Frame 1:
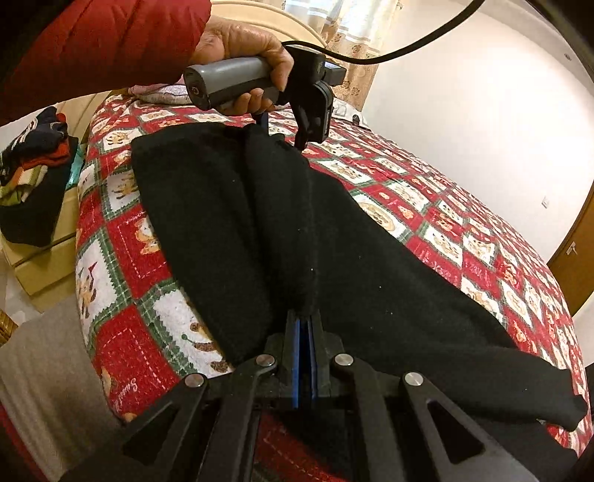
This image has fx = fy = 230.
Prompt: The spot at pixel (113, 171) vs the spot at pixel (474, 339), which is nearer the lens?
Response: spot at pixel (474, 339)

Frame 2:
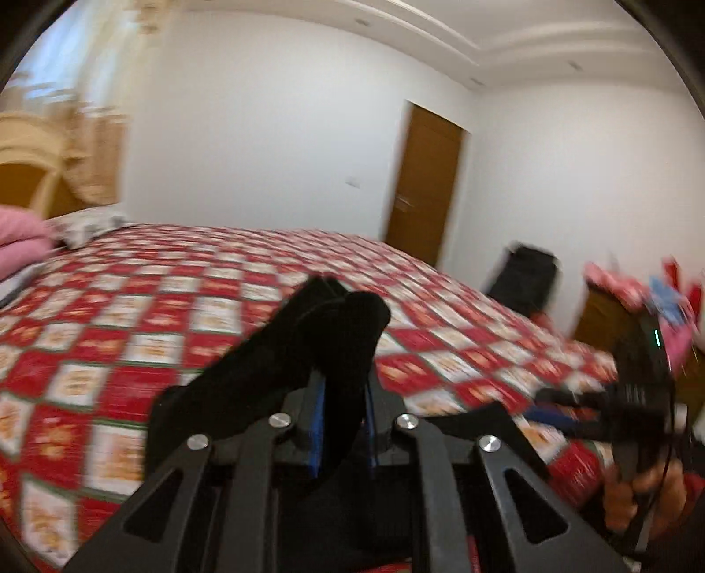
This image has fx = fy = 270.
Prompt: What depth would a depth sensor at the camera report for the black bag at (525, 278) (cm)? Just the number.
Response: 197.2

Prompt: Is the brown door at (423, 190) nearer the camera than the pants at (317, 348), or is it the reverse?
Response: pants

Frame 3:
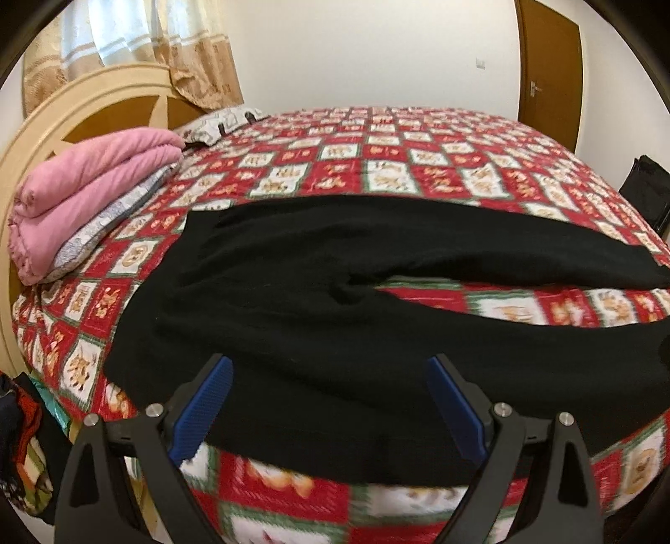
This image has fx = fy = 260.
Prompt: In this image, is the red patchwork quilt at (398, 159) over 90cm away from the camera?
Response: Nope

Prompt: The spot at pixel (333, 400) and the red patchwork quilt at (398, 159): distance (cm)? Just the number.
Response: 46.5

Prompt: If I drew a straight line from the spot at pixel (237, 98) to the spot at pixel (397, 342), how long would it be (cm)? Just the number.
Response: 191.4

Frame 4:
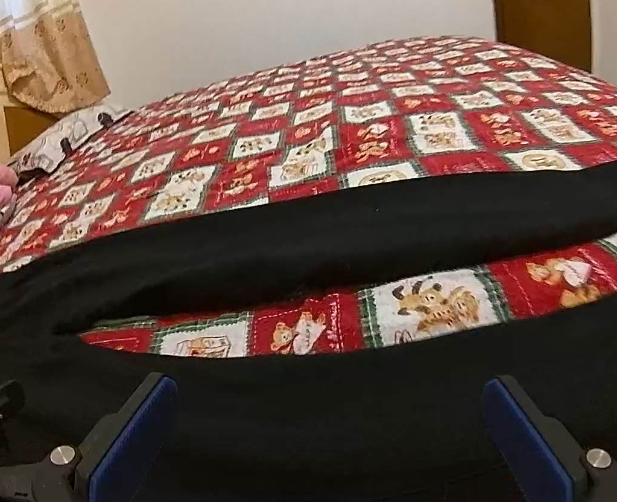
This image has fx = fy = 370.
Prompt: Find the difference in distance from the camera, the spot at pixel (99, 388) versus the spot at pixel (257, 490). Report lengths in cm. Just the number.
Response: 7.3

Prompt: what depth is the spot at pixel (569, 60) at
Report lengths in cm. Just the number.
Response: 196.8

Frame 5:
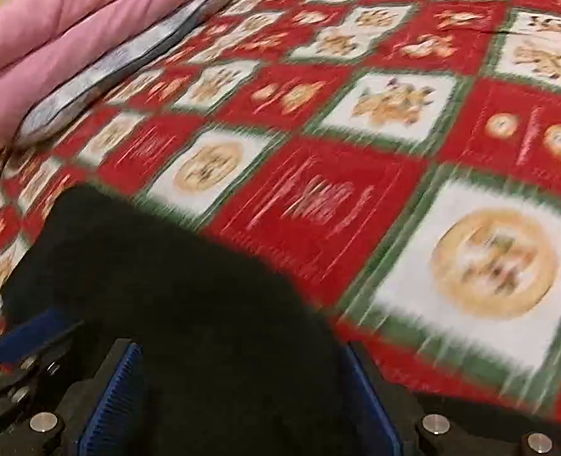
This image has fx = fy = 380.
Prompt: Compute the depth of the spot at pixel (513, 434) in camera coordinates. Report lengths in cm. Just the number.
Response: 9.0

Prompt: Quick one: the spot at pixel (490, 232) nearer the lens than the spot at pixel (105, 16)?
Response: Yep

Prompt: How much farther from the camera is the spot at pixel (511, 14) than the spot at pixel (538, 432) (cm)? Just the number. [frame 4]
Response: 176.7

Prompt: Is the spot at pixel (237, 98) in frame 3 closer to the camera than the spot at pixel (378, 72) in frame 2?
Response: Yep

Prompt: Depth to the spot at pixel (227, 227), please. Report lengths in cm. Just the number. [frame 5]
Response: 20.8

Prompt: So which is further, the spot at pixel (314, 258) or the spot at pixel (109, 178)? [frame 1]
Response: spot at pixel (109, 178)

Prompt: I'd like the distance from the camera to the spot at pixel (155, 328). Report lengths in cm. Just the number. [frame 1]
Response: 10.6

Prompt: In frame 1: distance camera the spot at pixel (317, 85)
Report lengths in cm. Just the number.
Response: 18.2

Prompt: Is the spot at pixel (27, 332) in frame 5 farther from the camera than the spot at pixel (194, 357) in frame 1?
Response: Yep

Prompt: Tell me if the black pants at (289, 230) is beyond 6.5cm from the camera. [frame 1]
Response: Yep

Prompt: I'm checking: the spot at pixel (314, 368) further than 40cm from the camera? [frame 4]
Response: Nope

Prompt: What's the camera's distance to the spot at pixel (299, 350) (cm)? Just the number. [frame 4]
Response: 23.1

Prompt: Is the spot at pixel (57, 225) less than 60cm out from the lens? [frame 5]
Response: Yep

